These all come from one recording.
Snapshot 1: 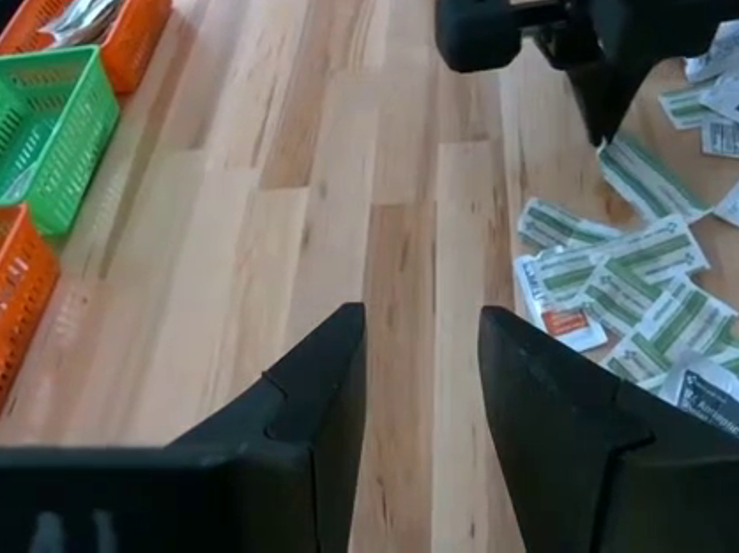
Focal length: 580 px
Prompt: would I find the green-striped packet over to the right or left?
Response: Right.

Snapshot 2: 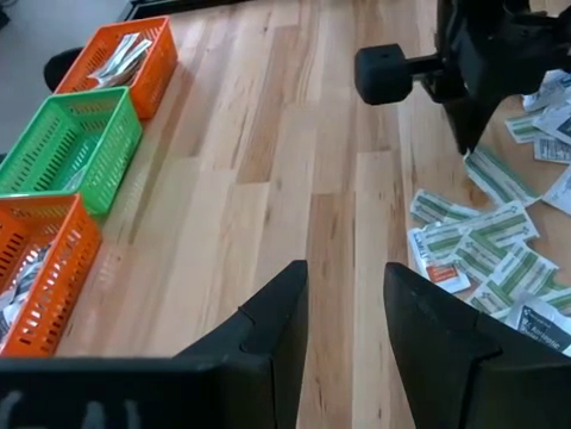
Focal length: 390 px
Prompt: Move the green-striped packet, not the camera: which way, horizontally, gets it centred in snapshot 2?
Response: Left.

